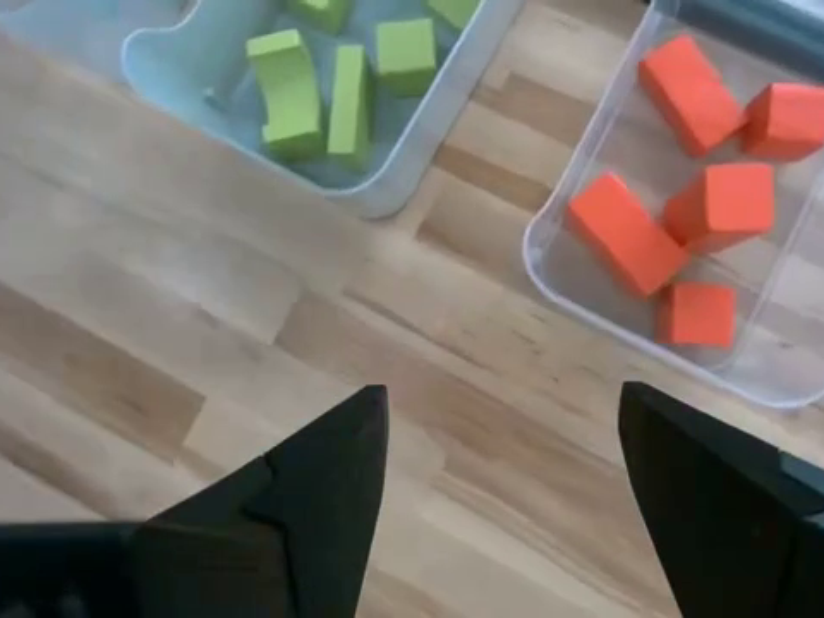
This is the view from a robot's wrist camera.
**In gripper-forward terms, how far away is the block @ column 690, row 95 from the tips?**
About 8.8 inches.

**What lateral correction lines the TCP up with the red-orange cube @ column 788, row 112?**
6.1 inches right.

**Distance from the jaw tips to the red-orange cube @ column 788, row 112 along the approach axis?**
About 7.8 inches.

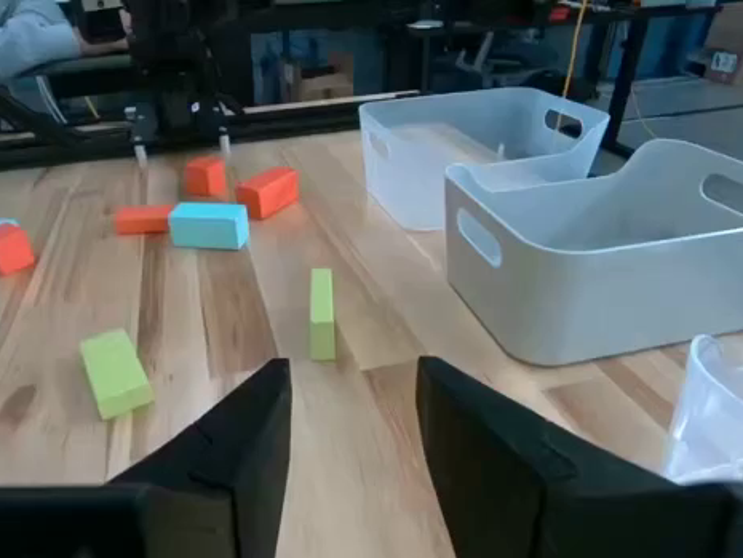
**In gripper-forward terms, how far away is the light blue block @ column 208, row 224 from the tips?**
About 12.9 inches.

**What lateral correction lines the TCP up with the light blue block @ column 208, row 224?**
3.8 inches left.

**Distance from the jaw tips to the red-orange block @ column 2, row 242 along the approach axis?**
About 12.2 inches.

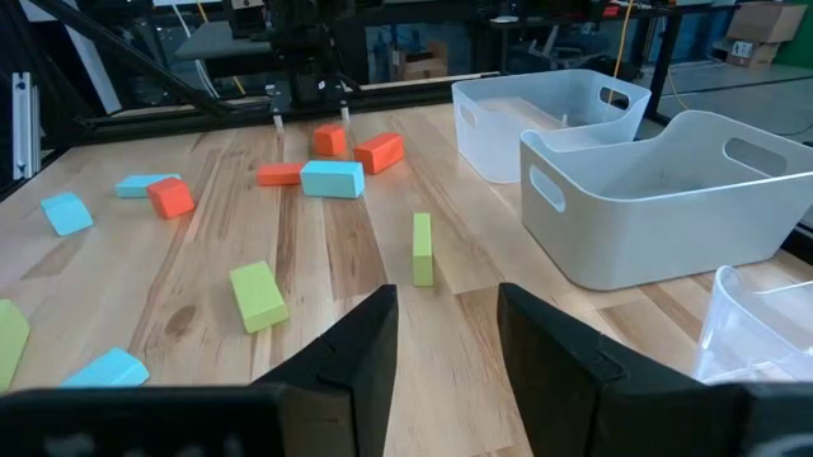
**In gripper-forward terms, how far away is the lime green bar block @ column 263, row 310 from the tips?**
About 5.9 inches.

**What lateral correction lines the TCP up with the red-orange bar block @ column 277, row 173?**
6.7 inches left.

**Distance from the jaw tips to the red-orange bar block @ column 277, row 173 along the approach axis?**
About 14.6 inches.

